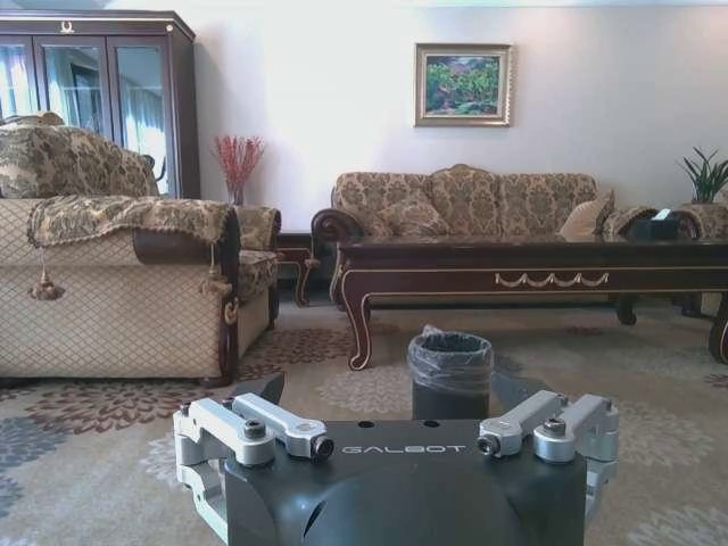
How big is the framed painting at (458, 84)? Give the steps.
True span ≈ 78.8 cm
Opposite edges: (415, 84), (512, 84)
Span in pixels = 512 − 415 = 97 px
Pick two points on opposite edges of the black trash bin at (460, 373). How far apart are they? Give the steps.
True span ≈ 20.3 cm
Opposite edges: (412, 373), (489, 373)
Span in pixels = 489 − 412 = 77 px
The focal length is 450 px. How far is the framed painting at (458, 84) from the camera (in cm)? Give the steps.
Depth = focal length × true span / span in pixels = 450 × 78.8 / 97 = 365.6 cm
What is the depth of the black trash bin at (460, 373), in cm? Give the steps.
Depth = focal length × true span / span in pixels = 450 × 20.3 / 77 = 118.6 cm
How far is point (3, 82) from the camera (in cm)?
326.0
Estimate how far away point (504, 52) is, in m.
3.603
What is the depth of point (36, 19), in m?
3.117
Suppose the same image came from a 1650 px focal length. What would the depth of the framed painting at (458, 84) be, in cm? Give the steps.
Depth = focal length × true span / span in pixels = 1650 × 78.8 / 97 = 1340.4 cm
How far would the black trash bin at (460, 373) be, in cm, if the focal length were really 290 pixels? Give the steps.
Depth = focal length × true span / span in pixels = 290 × 20.3 / 77 = 76.5 cm
